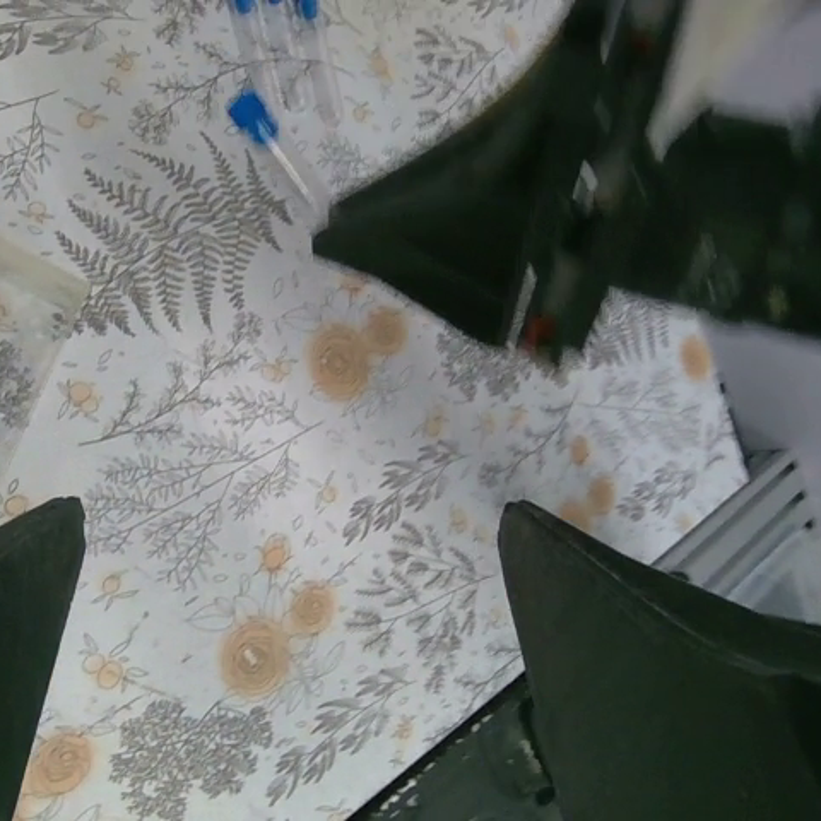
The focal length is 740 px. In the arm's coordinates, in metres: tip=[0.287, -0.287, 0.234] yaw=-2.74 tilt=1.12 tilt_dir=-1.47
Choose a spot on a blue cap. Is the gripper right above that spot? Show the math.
Blue cap: pixel (252, 115)
Spot straight below the gripper: (38, 524)
Gap right in the picture ~ 0.030 m
Gap up in the picture ~ 0.136 m
Picture right, in the arm's axes = (cos(yaw), sin(yaw)) = (cos(-2.74), sin(-2.74)) = (-0.920, -0.391)
Picture up, in the arm's axes = (-sin(yaw), cos(yaw)) = (0.391, -0.920)
Move = gap right * picture right + gap up * picture up = 0.030 * (-0.920, -0.391) + 0.136 * (0.391, -0.920) = (0.026, -0.137) m
New position = tip + move = (0.287, -0.287) + (0.026, -0.137) = (0.313, -0.424) m
Distance to move = sqrt(0.026**2 + (-0.137)**2) = 0.139 m
Lined up (within 0.02 m)? 0.139 >= 0.02, so no
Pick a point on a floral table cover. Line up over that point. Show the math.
Floral table cover: pixel (291, 443)
Spot straight below the gripper: (38, 524)
Gap right in the picture ~ 0.135 m
Gap up in the picture ~ 0.046 m
Picture right, in the arm's axes = (cos(yaw), sin(yaw)) = (cos(-2.74), sin(-2.74)) = (-0.920, -0.391)
Picture up, in the arm's axes = (-sin(yaw), cos(yaw)) = (0.391, -0.920)
Move = gap right * picture right + gap up * picture up = 0.135 * (-0.920, -0.391) + 0.046 * (0.391, -0.920) = (-0.106, -0.095) m
New position = tip + move = (0.287, -0.287) + (-0.106, -0.095) = (0.181, -0.382) m
Distance to move = sqrt((-0.106)**2 + (-0.095)**2) = 0.142 m
Lined up already (within 0.02 m)? 0.142 >= 0.02, so no
